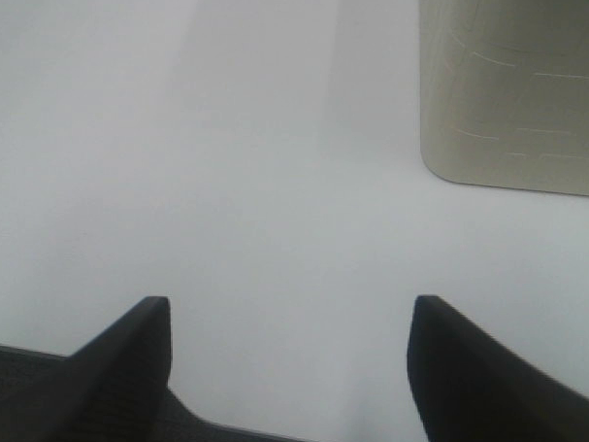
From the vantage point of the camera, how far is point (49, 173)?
1.327 feet

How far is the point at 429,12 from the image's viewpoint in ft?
1.333

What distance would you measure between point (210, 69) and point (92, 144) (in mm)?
131

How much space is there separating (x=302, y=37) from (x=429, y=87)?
17.6cm

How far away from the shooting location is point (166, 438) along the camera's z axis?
11.80 inches

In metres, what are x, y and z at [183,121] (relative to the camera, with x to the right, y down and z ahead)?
(-0.099, -0.089, 0.432)

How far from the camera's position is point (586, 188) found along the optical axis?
14.80 inches

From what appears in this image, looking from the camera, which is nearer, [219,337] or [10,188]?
[219,337]

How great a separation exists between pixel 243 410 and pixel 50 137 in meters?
0.287

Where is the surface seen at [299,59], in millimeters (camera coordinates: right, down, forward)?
(5, -158, 472)

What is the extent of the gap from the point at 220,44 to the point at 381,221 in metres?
0.252

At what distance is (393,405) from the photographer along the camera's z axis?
31.0cm

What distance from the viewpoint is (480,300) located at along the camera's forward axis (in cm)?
34.4

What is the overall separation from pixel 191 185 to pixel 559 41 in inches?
10.72

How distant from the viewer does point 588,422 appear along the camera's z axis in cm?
6.9

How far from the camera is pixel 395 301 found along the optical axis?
34.4 cm

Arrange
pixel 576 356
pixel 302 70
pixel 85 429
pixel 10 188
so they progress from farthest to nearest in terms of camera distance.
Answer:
pixel 302 70
pixel 10 188
pixel 576 356
pixel 85 429

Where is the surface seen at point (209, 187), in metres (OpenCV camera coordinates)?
(-0.070, -0.027, 0.396)

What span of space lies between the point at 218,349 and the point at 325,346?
71 mm

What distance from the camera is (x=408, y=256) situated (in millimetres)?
362

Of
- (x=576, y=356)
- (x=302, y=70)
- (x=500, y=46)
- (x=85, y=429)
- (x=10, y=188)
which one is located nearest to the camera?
(x=85, y=429)

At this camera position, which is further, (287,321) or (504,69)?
(287,321)

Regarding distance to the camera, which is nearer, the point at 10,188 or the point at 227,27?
the point at 10,188
